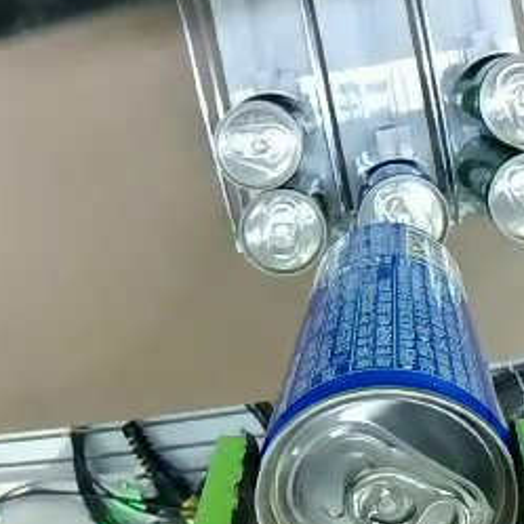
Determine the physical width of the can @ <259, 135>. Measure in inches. 2.0 inches
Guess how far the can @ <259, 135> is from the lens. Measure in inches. 17.0 inches
